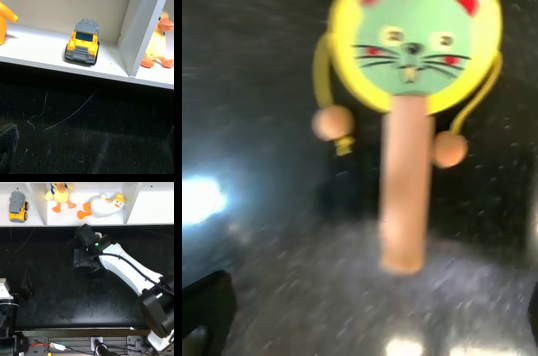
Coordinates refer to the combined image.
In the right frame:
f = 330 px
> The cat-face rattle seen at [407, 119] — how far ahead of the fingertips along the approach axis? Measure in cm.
2.1
